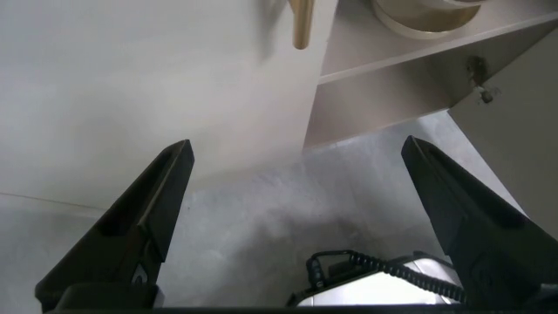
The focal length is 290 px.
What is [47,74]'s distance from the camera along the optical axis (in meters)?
0.19

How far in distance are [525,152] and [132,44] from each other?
0.69m

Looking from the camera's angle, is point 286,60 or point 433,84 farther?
point 433,84

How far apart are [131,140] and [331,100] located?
47.9 cm

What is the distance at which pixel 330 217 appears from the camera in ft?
2.38

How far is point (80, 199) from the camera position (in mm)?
438

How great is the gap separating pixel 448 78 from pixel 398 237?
0.40m

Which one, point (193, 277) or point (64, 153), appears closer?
point (64, 153)

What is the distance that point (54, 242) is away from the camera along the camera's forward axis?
46.3 centimetres

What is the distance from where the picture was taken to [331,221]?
2.371ft

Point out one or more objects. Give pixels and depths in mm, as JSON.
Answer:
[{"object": "floor", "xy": [261, 218], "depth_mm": 719}]

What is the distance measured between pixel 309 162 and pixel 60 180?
21.26 inches

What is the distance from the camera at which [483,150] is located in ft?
2.09

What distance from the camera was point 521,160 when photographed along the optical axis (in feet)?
1.85

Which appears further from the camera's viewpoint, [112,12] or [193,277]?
[193,277]

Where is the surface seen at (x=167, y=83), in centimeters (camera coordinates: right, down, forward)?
(-9.5, -6.6, 24.3)

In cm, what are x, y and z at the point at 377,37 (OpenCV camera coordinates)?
(13.3, -16.5, 38.0)

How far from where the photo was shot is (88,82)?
21.4cm
